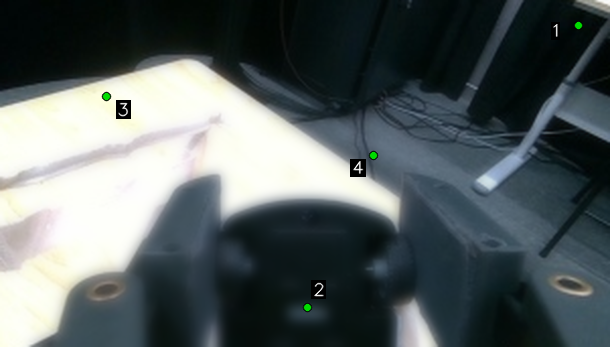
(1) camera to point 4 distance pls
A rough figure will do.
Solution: Estimated at 172 centimetres.
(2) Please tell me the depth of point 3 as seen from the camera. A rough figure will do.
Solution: It's 57 centimetres away.
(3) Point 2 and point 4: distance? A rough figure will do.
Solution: About 165 centimetres, straight-line.
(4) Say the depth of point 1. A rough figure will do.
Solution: 176 centimetres or so.
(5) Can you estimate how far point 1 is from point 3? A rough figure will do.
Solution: That's roughly 183 centimetres.
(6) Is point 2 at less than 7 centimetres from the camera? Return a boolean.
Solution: False
